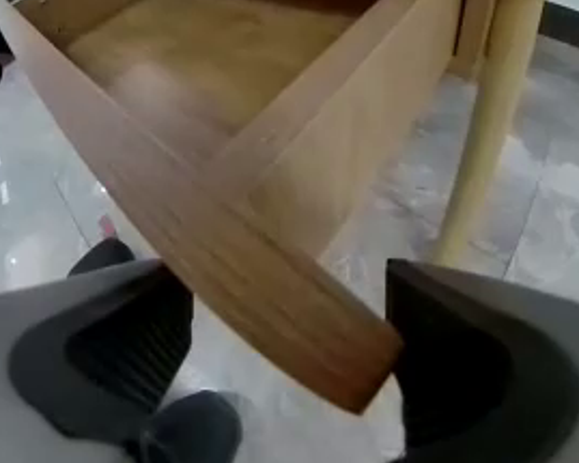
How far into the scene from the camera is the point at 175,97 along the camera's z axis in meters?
0.159

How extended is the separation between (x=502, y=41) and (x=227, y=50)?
191 mm

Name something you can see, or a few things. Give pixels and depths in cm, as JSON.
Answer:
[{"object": "table leg", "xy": [500, 102], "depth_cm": 21.5}]

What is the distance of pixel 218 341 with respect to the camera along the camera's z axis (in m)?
0.479

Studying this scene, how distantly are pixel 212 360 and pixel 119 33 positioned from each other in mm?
422

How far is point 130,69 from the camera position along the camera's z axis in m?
0.179

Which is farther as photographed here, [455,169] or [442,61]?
[455,169]

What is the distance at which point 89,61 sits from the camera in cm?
19.6

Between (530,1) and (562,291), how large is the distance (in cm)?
44.1

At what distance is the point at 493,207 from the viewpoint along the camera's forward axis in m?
0.490

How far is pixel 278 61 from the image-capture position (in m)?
0.156

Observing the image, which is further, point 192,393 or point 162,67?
point 192,393

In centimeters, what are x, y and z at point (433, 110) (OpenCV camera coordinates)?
(29.5, -22.6, 59.1)

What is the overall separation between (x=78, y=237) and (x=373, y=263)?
20.77 inches

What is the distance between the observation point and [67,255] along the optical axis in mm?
568

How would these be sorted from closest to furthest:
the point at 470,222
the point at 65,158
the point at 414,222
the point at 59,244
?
the point at 470,222 → the point at 414,222 → the point at 59,244 → the point at 65,158

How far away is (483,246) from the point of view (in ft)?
1.549

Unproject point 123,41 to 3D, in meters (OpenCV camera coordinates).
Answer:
(-0.127, -0.132, 0.197)
